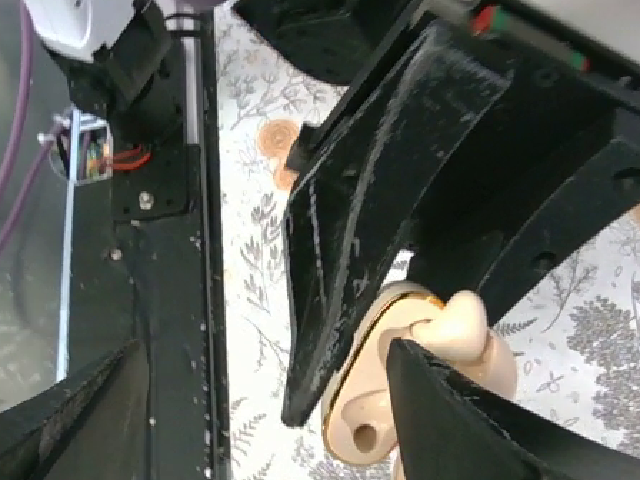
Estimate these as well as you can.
point <419, 430> camera depth - 12 centimetres.
true distance point <487, 7> to point <600, 39> - 3 centimetres.
closer to camera (point <140, 29> vs point <487, 7>) - Point <487, 7>.
distance between point <419, 430> and point <232, 379> - 37 centimetres.
point <126, 13> distance to camera - 44 centimetres.
depth to point <600, 39> - 16 centimetres.
point <232, 379> observed depth - 47 centimetres.
